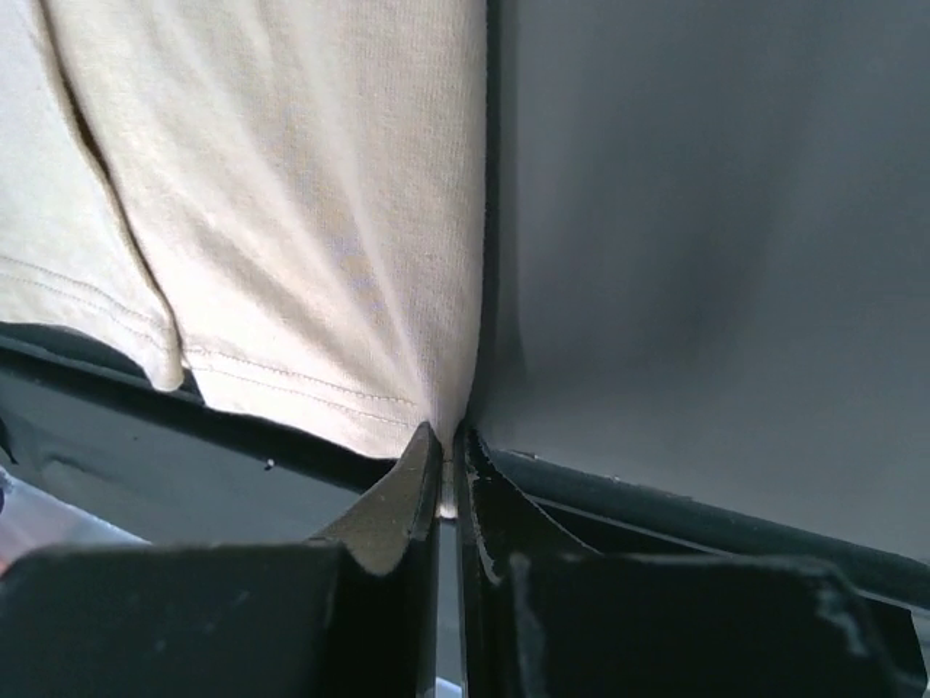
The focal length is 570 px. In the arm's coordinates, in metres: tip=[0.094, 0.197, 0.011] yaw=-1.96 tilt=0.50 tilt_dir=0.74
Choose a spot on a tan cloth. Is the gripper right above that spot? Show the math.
Tan cloth: at (291, 204)
Spot straight below the gripper: (454, 425)
Gap right in the picture ≈ -0.039 m
Gap up in the picture ≈ 0.055 m
Picture right, in the arm's axes = (cos(yaw), sin(yaw)) = (cos(-1.96), sin(-1.96)) = (-0.379, -0.925)
Picture up, in the arm's axes = (-sin(yaw), cos(yaw)) = (0.925, -0.379)
Move = gap right · picture right + gap up · picture up = -0.039 · (-0.379, -0.925) + 0.055 · (0.925, -0.379) = (0.066, 0.015) m
Target = tip + move = (0.094, 0.197) + (0.066, 0.015) = (0.160, 0.212) m
Length of the move = √(0.066² + 0.015²) = 0.068 m
Lined up (within 0.02 m)? 0.068 ≥ 0.02, so no
